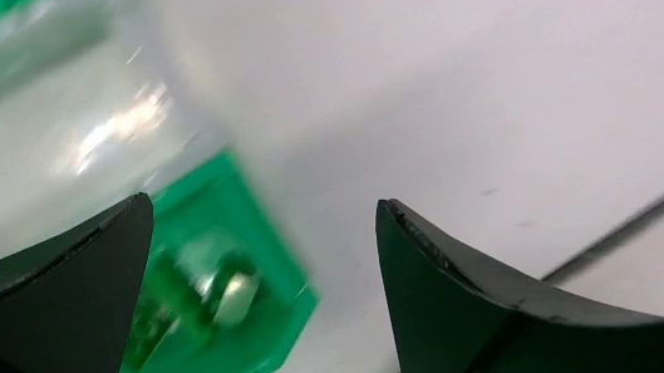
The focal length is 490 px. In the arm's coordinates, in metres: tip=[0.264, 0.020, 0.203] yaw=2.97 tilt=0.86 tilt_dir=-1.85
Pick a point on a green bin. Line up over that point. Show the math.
Green bin: pixel (259, 342)
Going straight down, the gripper lands at: (241, 169)
Error right in the picture ~ 0.011 m
Error up in the picture ~ -0.103 m
Picture right, in the arm's axes = (cos(yaw), sin(yaw)) = (cos(2.97), sin(2.97)) = (-0.985, 0.171)
Picture up, in the arm's axes = (-sin(yaw), cos(yaw)) = (-0.171, -0.985)
Move = error right * picture right + error up * picture up = 0.011 * (-0.985, 0.171) + (-0.103) * (-0.171, -0.985) = (0.007, 0.103) m
Goal = tip + move = (0.264, 0.020) + (0.007, 0.103) = (0.271, 0.123) m
Length of the move = sqrt(0.007**2 + 0.103**2) = 0.103 m
Already lined up (within 0.02 m)? 0.103 >= 0.02, so no
